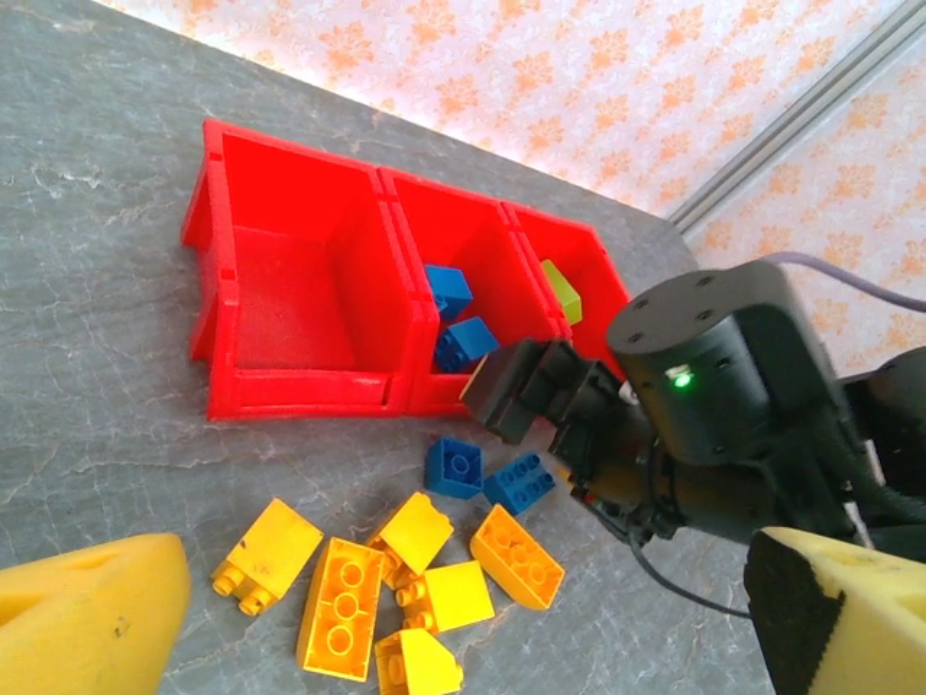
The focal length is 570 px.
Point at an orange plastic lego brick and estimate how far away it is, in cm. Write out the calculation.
Position in the image: (339, 618)
Opposite edges: (307, 603), (375, 614)
Span in pixels = √((375 - 307)² + (614 - 603)²) = 69 px
True span ≈ 3.5 cm
Depth = focal length · true span / span in pixels = 570 · 3.5 / 69 = 28.9 cm
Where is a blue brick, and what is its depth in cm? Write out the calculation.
Position in the image: (455, 462)
Opposite edges: (454, 439), (454, 497)
Span in pixels = 497 - 439 = 58 px
True span ≈ 3.8 cm
Depth = focal length · true span / span in pixels = 570 · 3.8 / 58 = 37.3 cm
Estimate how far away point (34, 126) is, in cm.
37.1
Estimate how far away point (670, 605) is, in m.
0.44
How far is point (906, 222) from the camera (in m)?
0.71
